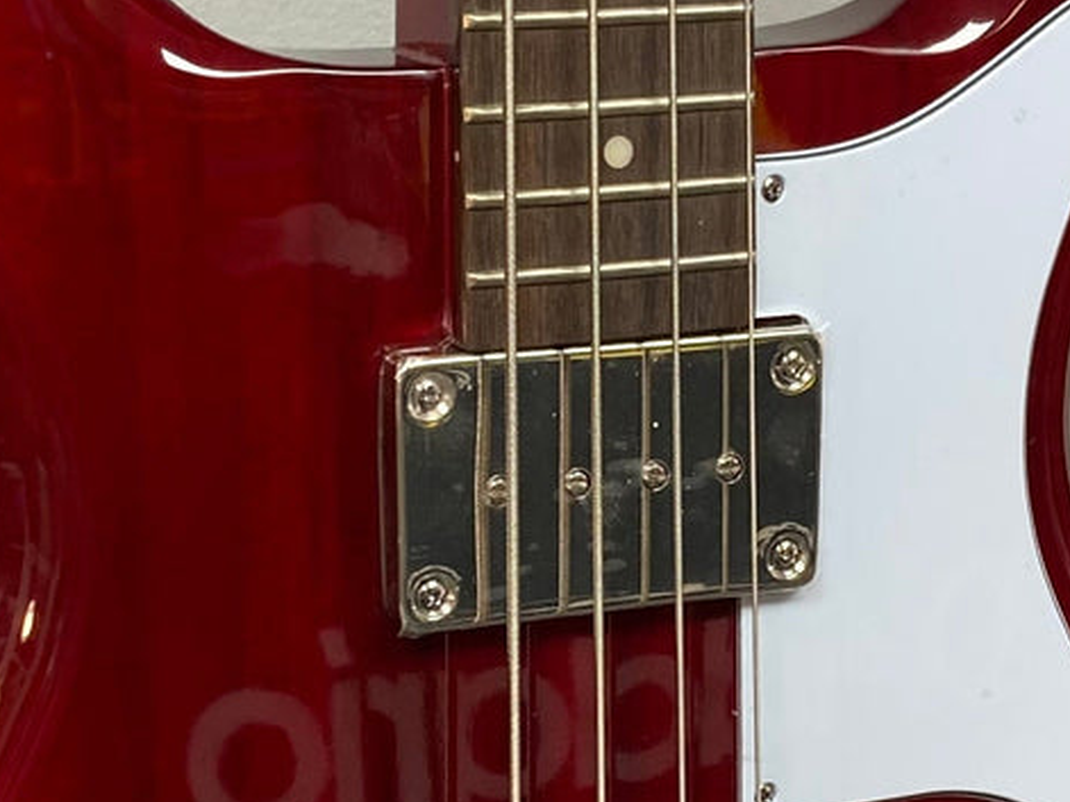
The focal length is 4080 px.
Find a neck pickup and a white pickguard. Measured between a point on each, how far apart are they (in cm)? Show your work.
Neck pickup: at (603, 473), depth ≈ 80.3 cm
White pickguard: at (937, 453), depth ≈ 84.4 cm
Difference across the image ≈ 7.0 cm
Depth difference = 84.4 - 80.3 = 4.1 cm
Distance = sqrt(difference across the image^2 + depth difference^2) = sqrt(7.0^2 + 4.1^2) = 8.1 cm
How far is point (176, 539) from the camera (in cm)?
77.9
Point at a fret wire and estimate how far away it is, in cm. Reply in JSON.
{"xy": [614, 17], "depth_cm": 79.5}
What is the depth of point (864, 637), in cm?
84.2
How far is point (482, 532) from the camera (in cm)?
79.3
